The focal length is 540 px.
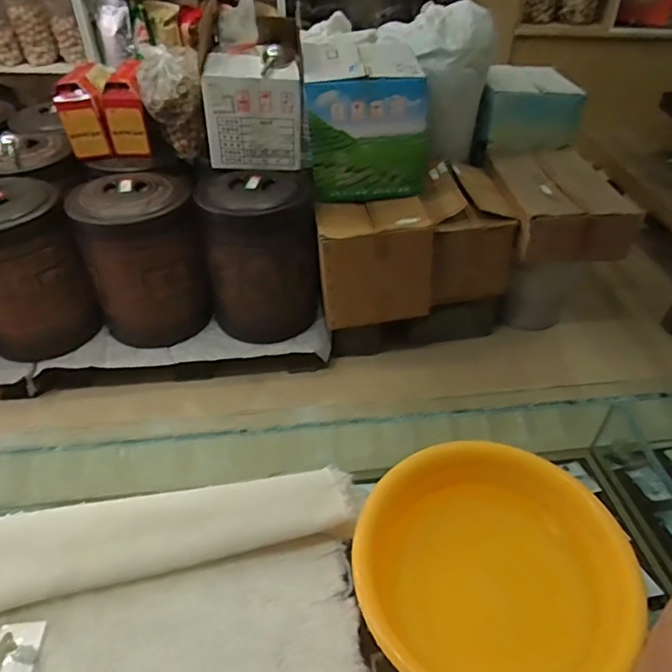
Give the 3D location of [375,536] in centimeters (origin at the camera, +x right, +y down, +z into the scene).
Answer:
(4.4, 21.8, 58.1)

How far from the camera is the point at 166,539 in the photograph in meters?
0.610

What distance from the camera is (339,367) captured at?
7.227 ft

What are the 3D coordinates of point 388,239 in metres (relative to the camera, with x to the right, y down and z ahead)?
(0.175, -0.315, 1.743)

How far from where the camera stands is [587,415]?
89.6 centimetres

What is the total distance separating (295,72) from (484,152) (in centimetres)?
82.3

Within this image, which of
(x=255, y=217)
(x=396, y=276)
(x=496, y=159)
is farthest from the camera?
(x=496, y=159)

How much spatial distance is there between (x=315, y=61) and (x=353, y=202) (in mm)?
469

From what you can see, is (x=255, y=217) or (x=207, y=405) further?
(x=207, y=405)

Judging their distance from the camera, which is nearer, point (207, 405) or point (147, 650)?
point (147, 650)

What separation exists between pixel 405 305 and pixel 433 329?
36.0cm

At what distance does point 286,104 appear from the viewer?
1753 millimetres

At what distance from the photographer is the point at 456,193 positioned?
191.3 cm

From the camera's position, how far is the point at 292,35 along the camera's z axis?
70.03 inches

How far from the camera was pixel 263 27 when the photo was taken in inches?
71.92

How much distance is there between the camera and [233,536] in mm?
618

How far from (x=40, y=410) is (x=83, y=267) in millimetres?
577

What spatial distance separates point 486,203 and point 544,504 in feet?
4.991

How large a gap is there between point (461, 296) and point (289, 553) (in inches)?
70.74

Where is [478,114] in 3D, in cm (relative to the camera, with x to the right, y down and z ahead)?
(55.6, -85.8, 204.6)

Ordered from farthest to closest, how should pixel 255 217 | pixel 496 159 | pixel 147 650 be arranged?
pixel 496 159
pixel 255 217
pixel 147 650

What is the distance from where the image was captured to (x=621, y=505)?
83.4cm
